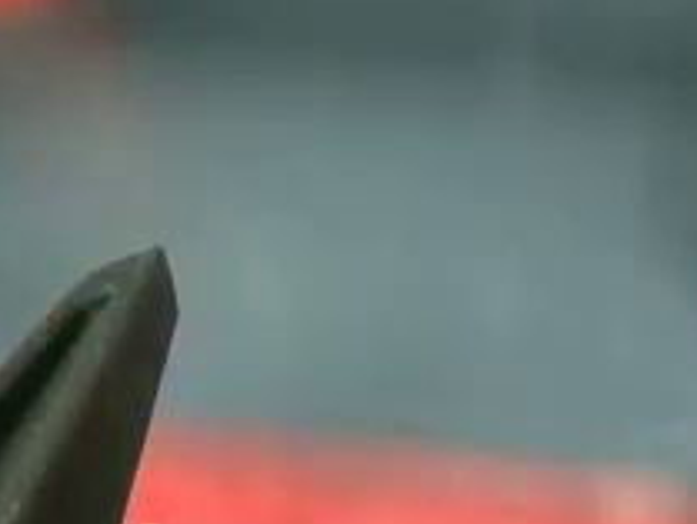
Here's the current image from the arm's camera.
Measured from the camera, pixel 451,35 is 40 cm away.
Seen from the camera, pixel 315,241 lies at a depth of 34 cm.
The 3D distance between pixel 15,502 and pixel 121,115 comes to 34 cm.
The distance separating pixel 451,35 and pixel 215,342 is roughly 15 cm.
